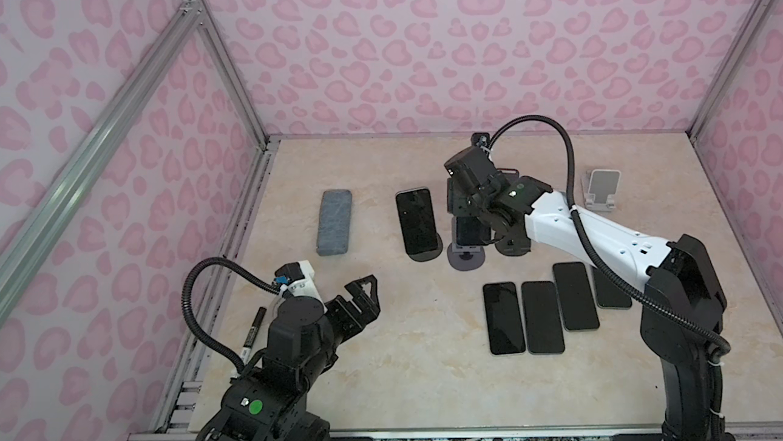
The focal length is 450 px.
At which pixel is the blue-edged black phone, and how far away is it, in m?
(545, 334), 0.875 m
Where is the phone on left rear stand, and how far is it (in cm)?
(415, 207), 91.0 cm
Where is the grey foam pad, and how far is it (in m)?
(334, 220), 1.020 m
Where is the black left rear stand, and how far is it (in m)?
(420, 246), 0.943 m
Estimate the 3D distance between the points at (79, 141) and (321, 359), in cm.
48.5
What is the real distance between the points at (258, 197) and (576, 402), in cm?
84.1
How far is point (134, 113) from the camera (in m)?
0.740
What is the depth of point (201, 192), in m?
1.000
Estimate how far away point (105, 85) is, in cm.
73.3
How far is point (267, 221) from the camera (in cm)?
105.5
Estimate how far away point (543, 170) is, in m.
1.159
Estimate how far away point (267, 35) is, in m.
1.025
